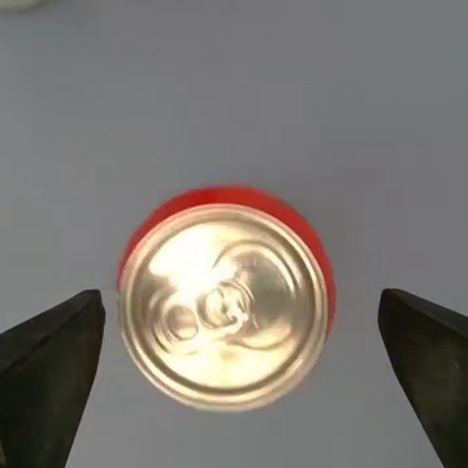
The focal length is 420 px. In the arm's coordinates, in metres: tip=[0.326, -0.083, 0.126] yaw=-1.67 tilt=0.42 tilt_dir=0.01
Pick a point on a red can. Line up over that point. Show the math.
Red can: pixel (225, 298)
Spot straight below the gripper: (240, 308)
Offset right in the picture ≈ -0.004 m
Offset up in the picture ≈ 0.004 m
Picture right, in the arm's axes = (cos(yaw), sin(yaw)) = (cos(-1.67), sin(-1.67)) = (-0.099, -0.995)
Picture up, in the arm's axes = (-sin(yaw), cos(yaw)) = (0.995, -0.099)
Move = offset right × picture right + offset up × picture up = -0.004 × (-0.099, -0.995) + 0.004 × (0.995, -0.099) = (0.004, 0.004) m
Goal = tip + move = (0.326, -0.083) + (0.004, 0.004) = (0.330, -0.079) m
Length of the move = √(0.004² + 0.004²) = 0.006 m
Lined up before the move (within 0.02 m)? 0.006 < 0.02, so yes
